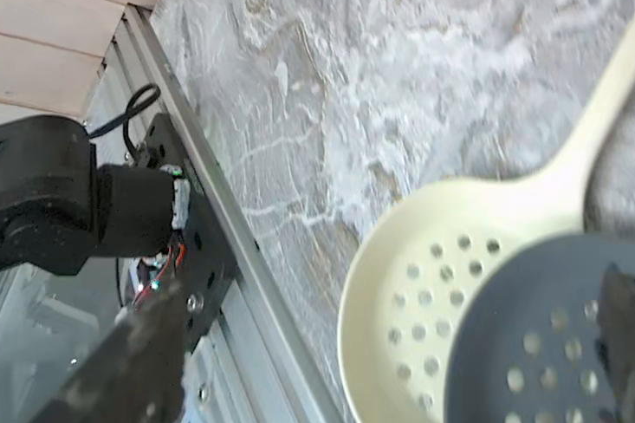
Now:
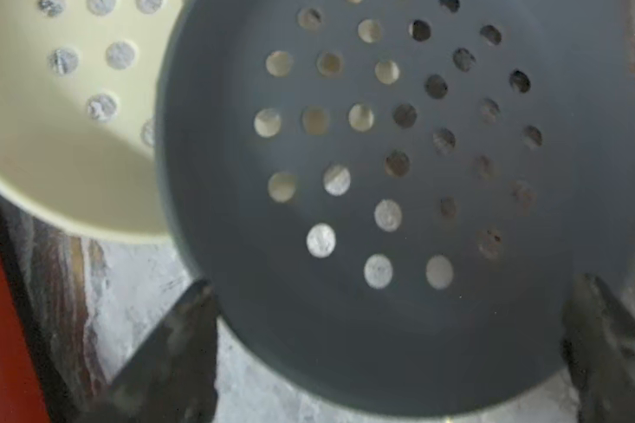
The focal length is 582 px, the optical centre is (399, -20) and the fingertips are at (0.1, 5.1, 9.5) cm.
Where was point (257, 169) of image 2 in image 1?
out of view
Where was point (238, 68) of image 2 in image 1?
[491, 386]
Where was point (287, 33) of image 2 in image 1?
[518, 355]
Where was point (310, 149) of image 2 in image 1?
out of view
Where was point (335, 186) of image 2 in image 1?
out of view
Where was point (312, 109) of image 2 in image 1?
[540, 414]
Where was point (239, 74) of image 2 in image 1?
[492, 390]
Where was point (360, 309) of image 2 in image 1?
out of view
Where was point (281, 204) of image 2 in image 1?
out of view
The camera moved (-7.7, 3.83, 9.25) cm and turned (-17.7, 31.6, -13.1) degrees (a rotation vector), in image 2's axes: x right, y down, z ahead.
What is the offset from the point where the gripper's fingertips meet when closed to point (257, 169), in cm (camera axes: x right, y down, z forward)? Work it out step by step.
In image 1: out of view, so can't triangulate
Estimated depth ≈ 11.4 cm
Right of the camera ≈ -2.8 cm
Down from the camera ≈ 3.4 cm
From the fingertips = (right, down, depth) − fingertips = (-2.8, 3.4, 11.4) − (0.1, 5.1, 9.5) = (-2.9, -1.7, 1.9) cm
Between the fingers? no
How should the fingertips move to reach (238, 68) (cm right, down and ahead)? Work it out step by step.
In image 1: (491, 386)
Lens distortion: small
Without the rotation = (491, 386) rotated by (17.7, -31.6, 13.1) degrees = (94, 158)
Shift in x = 94 − 238 = -144 px
Pixels from centre = 94 − 399 = -305 px
Depth = (focal length × move right − pixels from centre × move ahead) / shift = (582 × (-7.7) − (-305) × 9.25) / (-144) = (-4481.4 − (-2821.25)) / (-144) = -1660.15 / (-144) = 11.5 cm
Right of the camera = (x − centre x) × depth / focal length = (238 − 399) × 11.5 / 582 = -3.2 cm
Down from the camera = (y − centre y) × depth / focal length = (68 − (-20)) × 11.5 / 582 = 1.7 cm
From the fingertips = (right, down, depth) − fingertips = (-3.2, 1.7, 11.5) − (0.1, 5.1, 9.5) = (-3.3, -3.4, 2.0) cm
Between the fingers? no
